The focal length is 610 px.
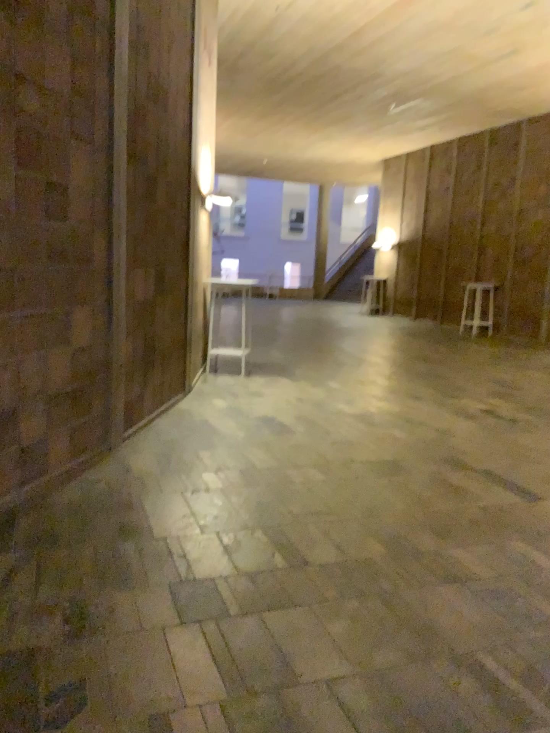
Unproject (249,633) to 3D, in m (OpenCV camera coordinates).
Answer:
(-0.10, 1.07, 2.37)

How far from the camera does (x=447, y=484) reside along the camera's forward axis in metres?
4.14

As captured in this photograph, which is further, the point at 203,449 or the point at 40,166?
the point at 203,449

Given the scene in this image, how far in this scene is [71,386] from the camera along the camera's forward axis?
3.90m

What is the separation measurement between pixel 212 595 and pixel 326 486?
5.04ft

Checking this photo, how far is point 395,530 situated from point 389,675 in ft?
4.14

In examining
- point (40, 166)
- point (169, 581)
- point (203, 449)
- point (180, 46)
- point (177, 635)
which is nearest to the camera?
point (177, 635)

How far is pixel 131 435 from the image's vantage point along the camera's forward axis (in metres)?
4.71

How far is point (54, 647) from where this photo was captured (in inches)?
86.7

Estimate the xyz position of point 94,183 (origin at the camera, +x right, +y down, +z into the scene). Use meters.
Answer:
(-1.16, -1.13, 3.95)

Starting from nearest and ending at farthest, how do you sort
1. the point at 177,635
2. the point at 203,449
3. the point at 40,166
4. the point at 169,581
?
1. the point at 177,635
2. the point at 169,581
3. the point at 40,166
4. the point at 203,449

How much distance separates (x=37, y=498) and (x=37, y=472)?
158 mm

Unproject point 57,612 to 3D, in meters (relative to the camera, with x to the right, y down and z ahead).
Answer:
(-0.86, 1.01, 2.42)

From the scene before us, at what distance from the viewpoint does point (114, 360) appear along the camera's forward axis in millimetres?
4395

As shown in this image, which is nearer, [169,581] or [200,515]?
[169,581]

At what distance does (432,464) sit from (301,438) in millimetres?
1028

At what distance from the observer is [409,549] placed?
3143 millimetres

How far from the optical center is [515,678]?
219 cm

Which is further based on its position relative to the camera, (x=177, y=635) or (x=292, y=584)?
(x=292, y=584)

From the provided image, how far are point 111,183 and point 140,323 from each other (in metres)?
1.12

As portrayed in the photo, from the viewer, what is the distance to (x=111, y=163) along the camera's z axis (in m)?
4.14

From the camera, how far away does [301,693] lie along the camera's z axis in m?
2.02

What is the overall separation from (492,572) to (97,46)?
3815mm
